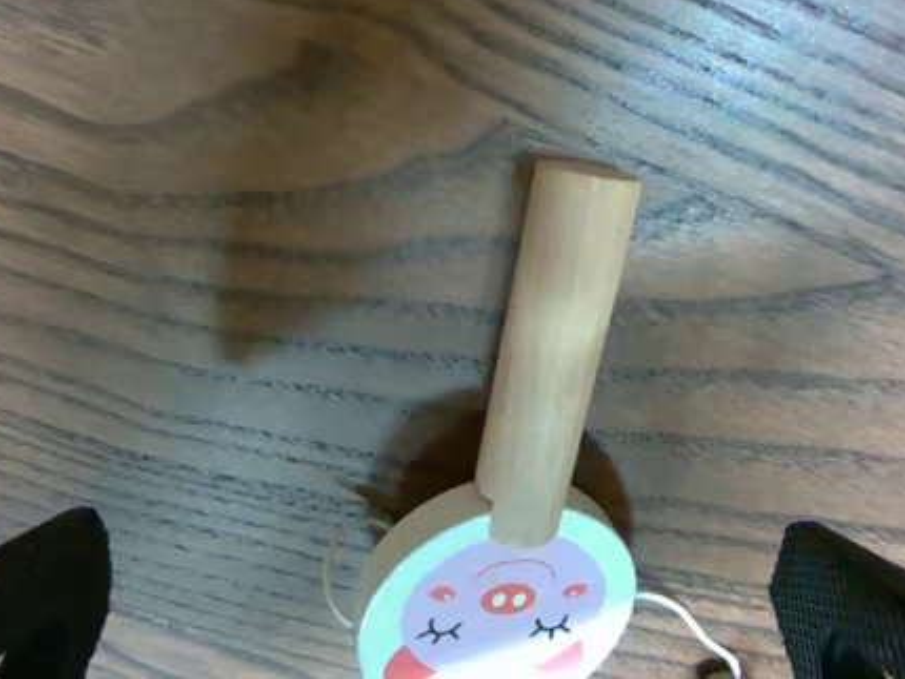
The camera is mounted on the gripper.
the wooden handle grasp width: 15mm
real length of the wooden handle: 61mm
